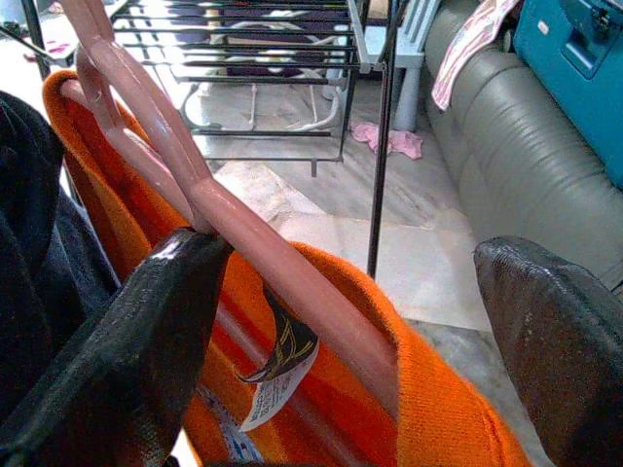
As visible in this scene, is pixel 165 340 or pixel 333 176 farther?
pixel 333 176

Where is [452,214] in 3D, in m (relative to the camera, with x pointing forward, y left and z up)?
(1.095, -0.387, 0.041)

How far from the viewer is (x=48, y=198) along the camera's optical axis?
0.170 m

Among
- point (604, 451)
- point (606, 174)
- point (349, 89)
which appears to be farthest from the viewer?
point (349, 89)

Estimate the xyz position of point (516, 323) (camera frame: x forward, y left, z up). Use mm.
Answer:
(81, -42, -19)

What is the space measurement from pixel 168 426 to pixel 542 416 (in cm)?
6.8

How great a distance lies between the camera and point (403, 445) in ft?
0.213

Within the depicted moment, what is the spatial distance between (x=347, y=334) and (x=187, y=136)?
55 mm

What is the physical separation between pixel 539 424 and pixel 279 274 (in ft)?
0.187

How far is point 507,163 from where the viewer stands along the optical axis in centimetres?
79.8

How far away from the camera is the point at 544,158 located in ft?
2.276

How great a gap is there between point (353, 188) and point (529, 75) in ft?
1.691

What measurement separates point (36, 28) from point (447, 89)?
0.892 metres

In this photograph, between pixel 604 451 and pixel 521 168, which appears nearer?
pixel 604 451

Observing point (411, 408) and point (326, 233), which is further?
point (326, 233)

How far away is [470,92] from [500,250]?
0.974 m

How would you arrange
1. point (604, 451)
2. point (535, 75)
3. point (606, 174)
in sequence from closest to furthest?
point (604, 451) → point (606, 174) → point (535, 75)

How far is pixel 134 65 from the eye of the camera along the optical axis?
0.300ft

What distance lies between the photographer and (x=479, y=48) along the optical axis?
96.2 cm

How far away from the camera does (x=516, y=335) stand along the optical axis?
0.081 m

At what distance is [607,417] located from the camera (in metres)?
0.062

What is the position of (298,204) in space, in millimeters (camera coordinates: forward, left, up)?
(1109, 40, 69)

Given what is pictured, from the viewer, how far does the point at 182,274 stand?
7.1 centimetres
